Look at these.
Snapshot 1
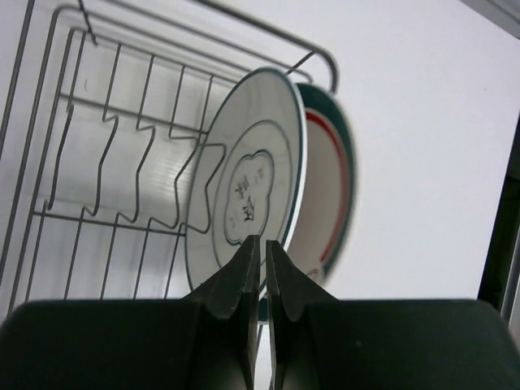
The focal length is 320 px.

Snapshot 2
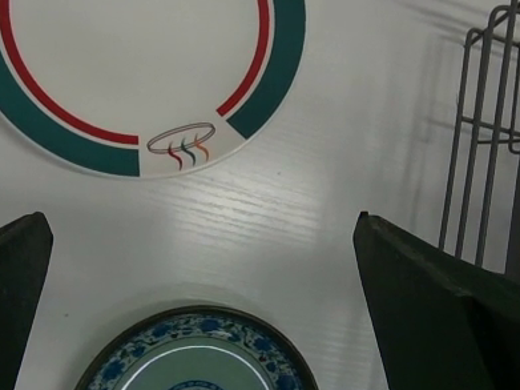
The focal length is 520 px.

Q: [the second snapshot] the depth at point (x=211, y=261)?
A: I'd estimate 31.5 centimetres.
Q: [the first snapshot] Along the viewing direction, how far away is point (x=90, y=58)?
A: That's 30.8 centimetres.
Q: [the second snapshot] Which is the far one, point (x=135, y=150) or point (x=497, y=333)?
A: Point (x=135, y=150), it's more distant.
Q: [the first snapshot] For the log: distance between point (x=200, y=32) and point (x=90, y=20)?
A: The distance is about 10.5 centimetres.
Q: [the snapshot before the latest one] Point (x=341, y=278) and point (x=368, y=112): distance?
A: About 22.7 centimetres apart.
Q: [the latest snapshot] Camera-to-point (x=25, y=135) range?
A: I'd estimate 27.5 centimetres.
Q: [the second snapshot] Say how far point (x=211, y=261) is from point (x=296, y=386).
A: 9.0 centimetres
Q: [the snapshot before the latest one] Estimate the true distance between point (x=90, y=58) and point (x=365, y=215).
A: I'd say 37.0 centimetres.
